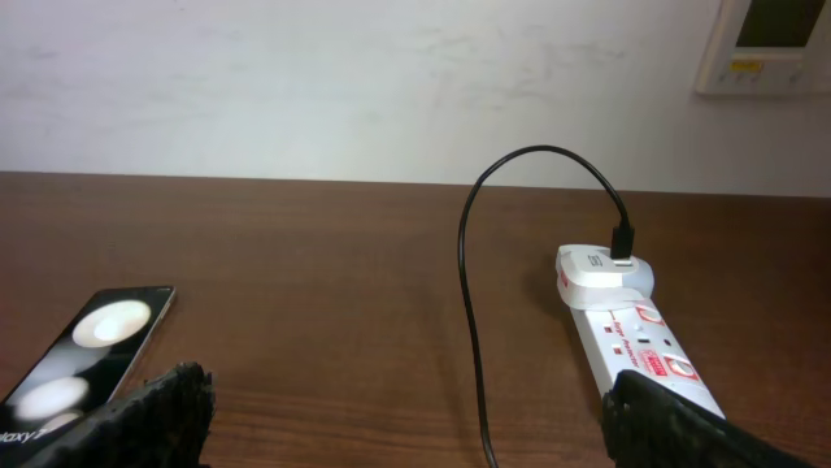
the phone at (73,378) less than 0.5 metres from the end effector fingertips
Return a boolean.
True
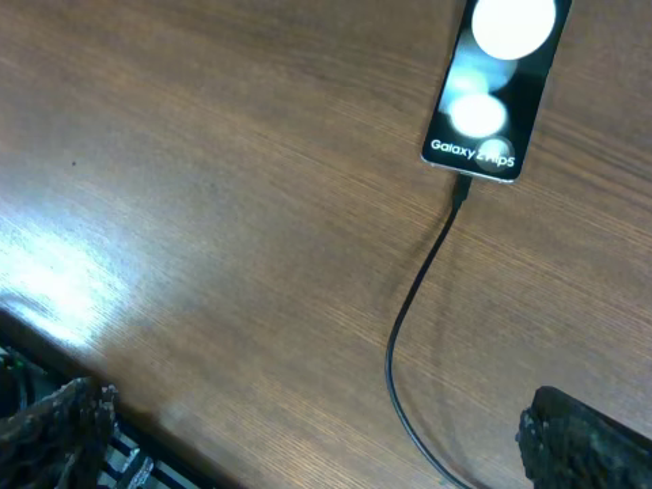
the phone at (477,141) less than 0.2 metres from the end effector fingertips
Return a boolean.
False
